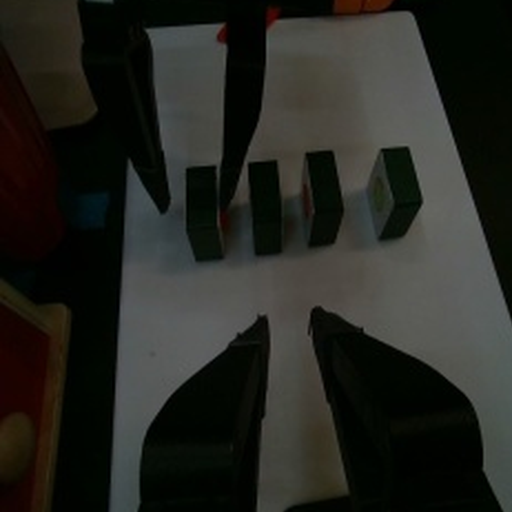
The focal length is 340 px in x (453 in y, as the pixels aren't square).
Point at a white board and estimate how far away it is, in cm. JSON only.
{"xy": [353, 87], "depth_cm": 27.3}
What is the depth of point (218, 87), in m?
0.269
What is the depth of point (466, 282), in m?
0.226
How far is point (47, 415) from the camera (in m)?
0.190
